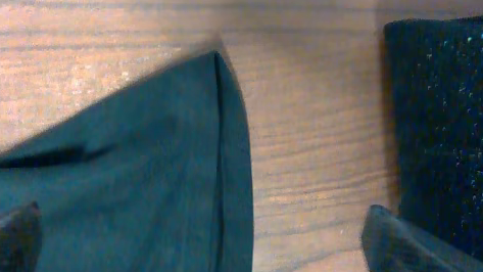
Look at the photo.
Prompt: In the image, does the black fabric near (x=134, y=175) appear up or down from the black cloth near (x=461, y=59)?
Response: Down

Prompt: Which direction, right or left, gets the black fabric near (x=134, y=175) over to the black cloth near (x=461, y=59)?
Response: Right

